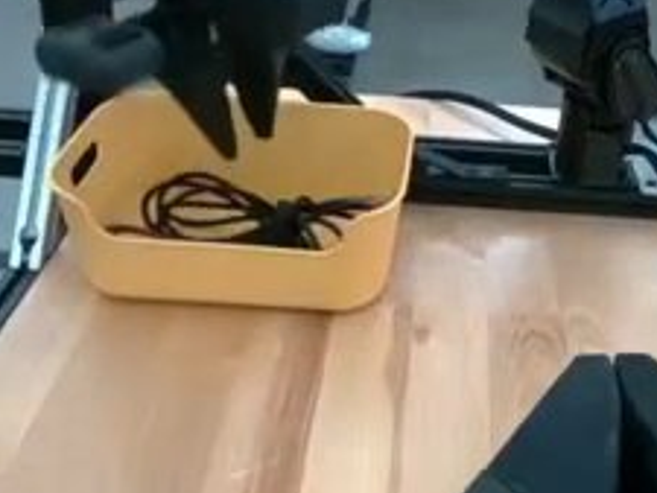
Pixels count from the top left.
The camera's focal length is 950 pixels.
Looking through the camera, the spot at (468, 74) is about 277 cm away.
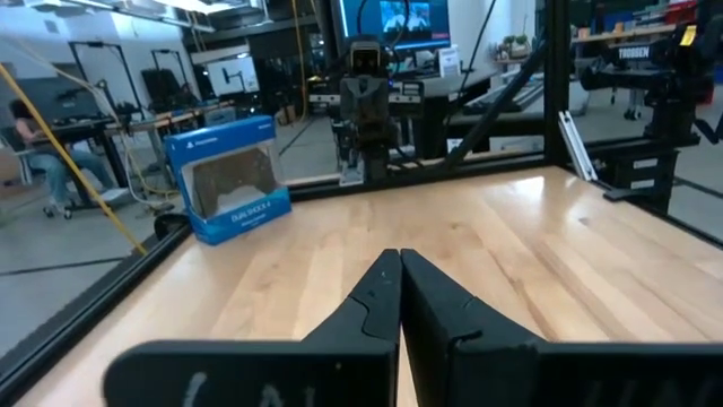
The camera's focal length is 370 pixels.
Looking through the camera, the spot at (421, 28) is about 138 cm away.
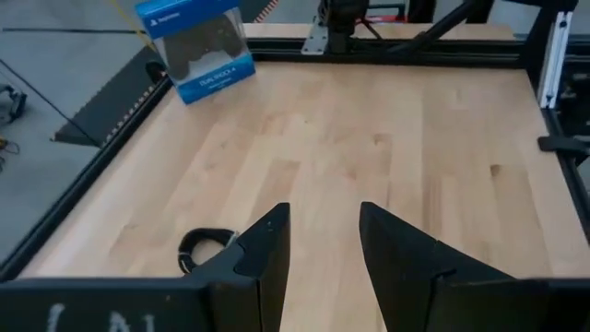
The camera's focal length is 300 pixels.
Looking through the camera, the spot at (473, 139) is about 47 cm away.
